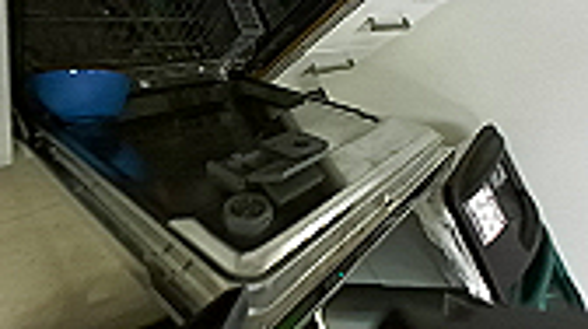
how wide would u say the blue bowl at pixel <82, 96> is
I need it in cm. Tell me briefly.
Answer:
Around 9.0 cm, I'd say.
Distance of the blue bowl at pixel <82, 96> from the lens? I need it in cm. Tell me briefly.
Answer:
That's 58.9 cm.
